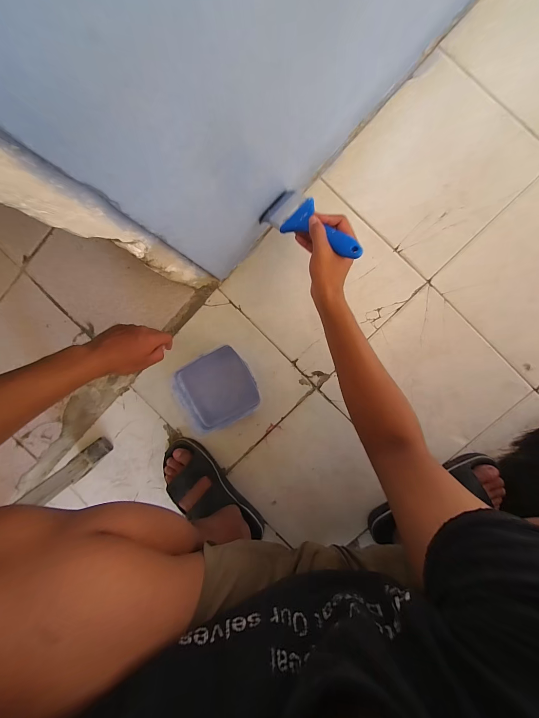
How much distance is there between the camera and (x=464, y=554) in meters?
0.23

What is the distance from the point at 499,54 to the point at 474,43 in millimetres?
48

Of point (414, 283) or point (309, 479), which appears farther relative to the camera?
point (309, 479)

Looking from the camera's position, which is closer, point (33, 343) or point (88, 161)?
point (88, 161)

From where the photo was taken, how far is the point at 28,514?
22.8cm

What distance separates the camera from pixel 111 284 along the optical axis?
59.8cm

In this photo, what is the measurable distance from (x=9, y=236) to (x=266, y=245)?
0.57 meters

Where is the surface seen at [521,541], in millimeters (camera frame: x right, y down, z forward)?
(190, 138, 208)

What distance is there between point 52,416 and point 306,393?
592 millimetres

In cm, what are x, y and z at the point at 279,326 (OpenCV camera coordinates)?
(2.0, -6.8, 58.0)

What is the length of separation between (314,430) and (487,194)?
1.849 ft

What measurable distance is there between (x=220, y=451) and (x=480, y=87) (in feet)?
2.84

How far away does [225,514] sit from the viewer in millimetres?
533

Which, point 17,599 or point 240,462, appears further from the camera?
point 240,462

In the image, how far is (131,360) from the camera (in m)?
0.45

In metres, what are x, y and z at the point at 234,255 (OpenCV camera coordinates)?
(-0.069, -0.200, 0.536)

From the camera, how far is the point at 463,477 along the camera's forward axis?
54.0 cm

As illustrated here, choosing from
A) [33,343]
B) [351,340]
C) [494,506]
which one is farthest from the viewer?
[33,343]

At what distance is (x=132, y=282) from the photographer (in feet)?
1.94

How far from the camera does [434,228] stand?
1.752 ft

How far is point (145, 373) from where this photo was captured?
24.37 inches

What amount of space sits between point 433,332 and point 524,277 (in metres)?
0.19

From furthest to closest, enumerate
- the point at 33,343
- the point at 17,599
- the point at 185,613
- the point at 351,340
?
the point at 33,343 → the point at 351,340 → the point at 185,613 → the point at 17,599
